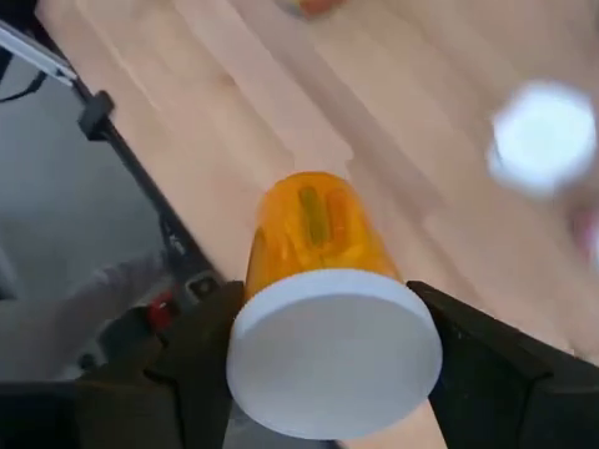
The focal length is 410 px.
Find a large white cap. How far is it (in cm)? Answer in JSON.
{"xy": [335, 351], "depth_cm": 7.9}
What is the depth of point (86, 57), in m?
0.481
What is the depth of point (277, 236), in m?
0.098
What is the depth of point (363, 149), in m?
0.350
